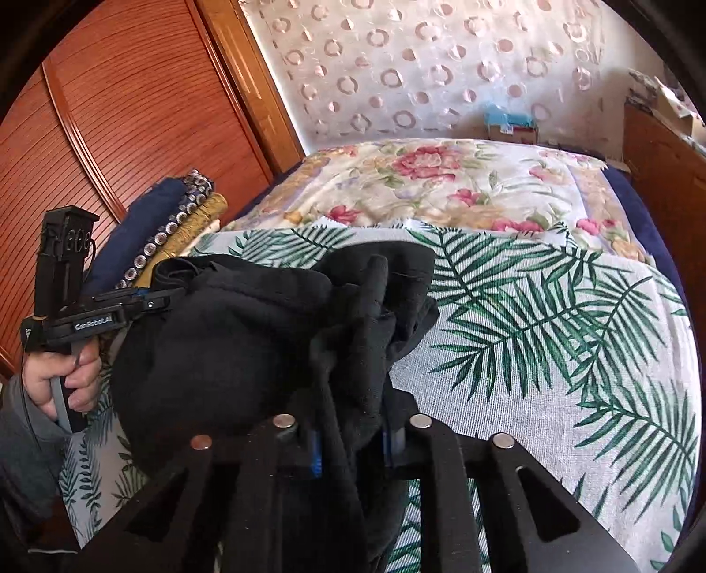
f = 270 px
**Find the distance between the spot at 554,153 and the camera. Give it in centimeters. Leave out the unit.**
77.0

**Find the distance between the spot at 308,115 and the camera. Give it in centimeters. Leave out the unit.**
178.0

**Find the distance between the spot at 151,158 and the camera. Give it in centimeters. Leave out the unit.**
65.8

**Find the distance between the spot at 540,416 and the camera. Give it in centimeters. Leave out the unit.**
12.6

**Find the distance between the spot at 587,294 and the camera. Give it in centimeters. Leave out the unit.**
16.0

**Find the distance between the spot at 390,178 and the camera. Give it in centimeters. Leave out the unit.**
87.6

